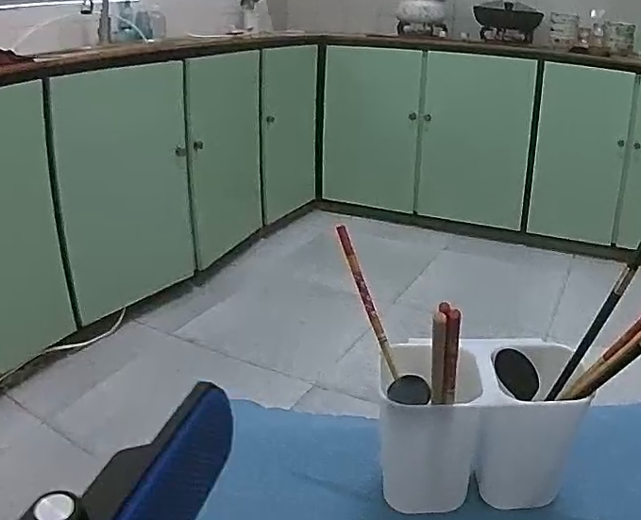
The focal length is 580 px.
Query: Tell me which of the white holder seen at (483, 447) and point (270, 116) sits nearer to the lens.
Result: The white holder seen at (483, 447)
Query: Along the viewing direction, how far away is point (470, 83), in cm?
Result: 210.9 cm
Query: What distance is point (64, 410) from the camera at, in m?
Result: 1.321 m
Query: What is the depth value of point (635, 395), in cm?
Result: 128.5 cm
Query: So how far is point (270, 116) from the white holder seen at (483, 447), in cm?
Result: 193.5 cm
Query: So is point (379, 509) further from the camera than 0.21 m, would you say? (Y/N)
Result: Y
